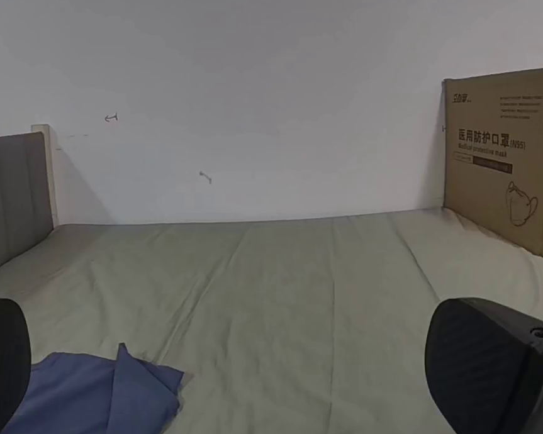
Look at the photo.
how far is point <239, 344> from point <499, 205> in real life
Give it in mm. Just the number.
907
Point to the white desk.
no white desk in view
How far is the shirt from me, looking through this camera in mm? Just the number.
379
